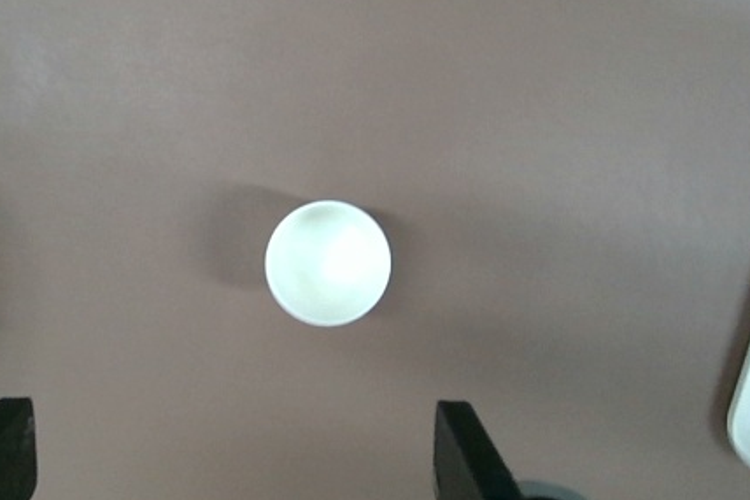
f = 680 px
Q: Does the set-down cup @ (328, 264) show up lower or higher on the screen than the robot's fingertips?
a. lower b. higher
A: b
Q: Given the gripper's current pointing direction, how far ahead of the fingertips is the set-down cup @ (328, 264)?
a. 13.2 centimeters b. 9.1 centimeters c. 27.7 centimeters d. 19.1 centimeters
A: c
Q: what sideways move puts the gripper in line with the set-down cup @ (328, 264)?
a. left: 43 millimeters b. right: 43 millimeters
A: b
